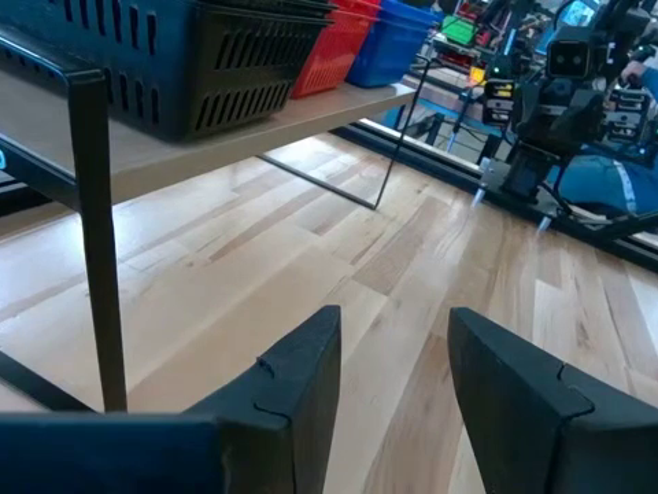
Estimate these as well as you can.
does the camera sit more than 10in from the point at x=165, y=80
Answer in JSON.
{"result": false}
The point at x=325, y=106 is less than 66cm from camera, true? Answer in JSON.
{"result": true}
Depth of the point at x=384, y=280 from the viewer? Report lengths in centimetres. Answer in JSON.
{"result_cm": 41.3}
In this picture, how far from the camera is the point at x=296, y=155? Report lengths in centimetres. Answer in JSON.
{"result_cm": 62.8}
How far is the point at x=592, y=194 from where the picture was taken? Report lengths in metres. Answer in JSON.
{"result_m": 0.641}
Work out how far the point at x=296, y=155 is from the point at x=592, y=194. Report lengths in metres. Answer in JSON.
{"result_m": 0.446}
